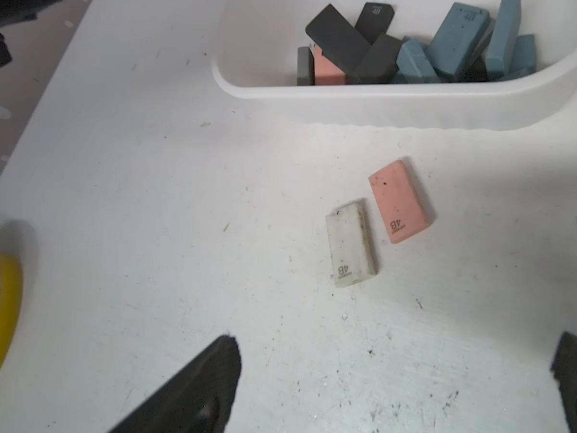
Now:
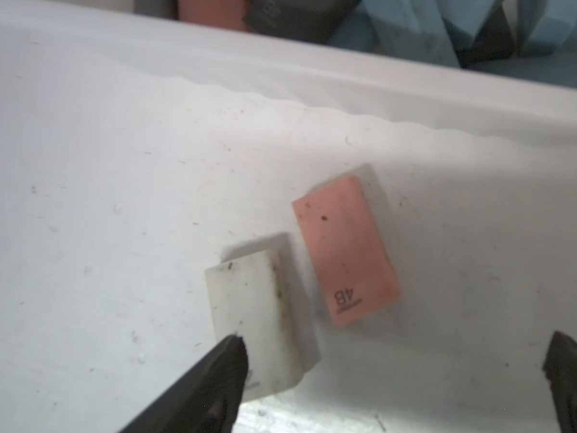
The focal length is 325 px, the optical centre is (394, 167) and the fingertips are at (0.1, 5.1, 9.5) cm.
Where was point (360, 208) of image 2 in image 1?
[404, 176]
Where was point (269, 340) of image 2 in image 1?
[356, 249]
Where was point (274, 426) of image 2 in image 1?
[359, 305]
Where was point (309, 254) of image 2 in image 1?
[377, 206]
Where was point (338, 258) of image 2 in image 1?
[392, 204]
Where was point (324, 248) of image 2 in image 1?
[385, 200]
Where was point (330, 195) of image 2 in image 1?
[388, 171]
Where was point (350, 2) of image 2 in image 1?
[393, 70]
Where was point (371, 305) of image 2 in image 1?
[411, 228]
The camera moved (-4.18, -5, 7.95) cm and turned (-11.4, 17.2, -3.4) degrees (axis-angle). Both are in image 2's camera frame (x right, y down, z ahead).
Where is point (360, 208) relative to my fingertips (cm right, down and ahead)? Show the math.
Match in image 1: (404, 176)
Lens distortion: small
Without the rotation = (404, 176) rotated by (11.4, -17.2, 3.4) degrees = (305, 107)
Disparity in y = 107 - 208 = -101 px
Pixels from centre = 107 - 167 = -60 px
Depth = (focal length × move down - pixels from centre × move ahead) / disparity = (325 × (-5) - (-60) × 7.95) / (-101) = (-1625 - (-477)) / (-101) = -1148 / (-101) = 11.4 cm
Right of the camera = (x - centre x) × depth / focal length = (360 - 394) × 11.4 / 325 = -1.2 cm
Down from the camera = (y - centre y) × depth / focal length = (208 - 167) × 11.4 / 325 = 1.4 cm
From the fingertips = (right, down, depth) - fingertips = (-1.2, 1.4, 11.4) - (0.1, 5.1, 9.5) = (-1.3, -3.7, 1.9) cm
Would the fingertips close on that exact spot? no
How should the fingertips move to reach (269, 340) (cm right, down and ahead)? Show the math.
Match in image 1: (356, 249)
Lens distortion: small
Without the rotation = (356, 249) rotated by (11.4, -17.2, 3.4) degrees = (250, 181)
Disparity in y = 181 - 340 = -159 px
Pixels from centre = 181 - 167 = 14 px
Depth = (focal length × move down - pixels from centre × move ahead) / disparity = (325 × (-5) - 14 × 7.95) / (-159) = (-1625 - 111.3) / (-159) = -1736.3 / (-159) = 10.9 cm
Right of the camera ≈ -4.2 cm
Down from the camera ≈ 5.4 cm
From the fingertips = (right, down, depth) - fingertips = (-4.2, 5.4, 10.9) - (0.1, 5.1, 9.5) = (-4.3, 0.3, 1.4) cm
Would the fingertips close on that exact spot? maybe
